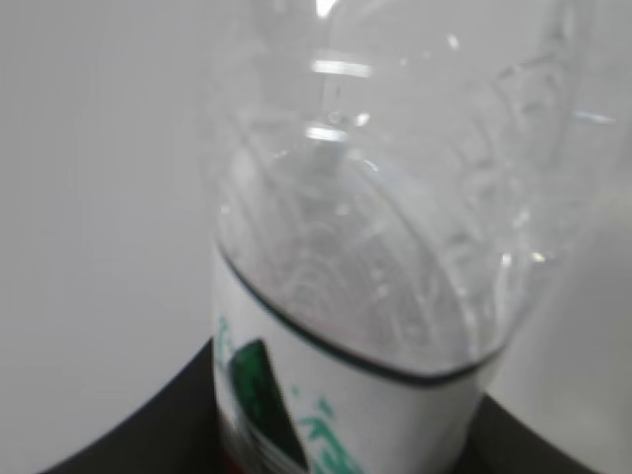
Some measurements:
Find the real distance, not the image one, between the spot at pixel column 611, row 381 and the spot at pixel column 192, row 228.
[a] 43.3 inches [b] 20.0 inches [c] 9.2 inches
c
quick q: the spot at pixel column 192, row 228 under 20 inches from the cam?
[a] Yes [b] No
a
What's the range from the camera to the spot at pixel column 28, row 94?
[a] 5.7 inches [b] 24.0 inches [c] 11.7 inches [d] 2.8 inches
c
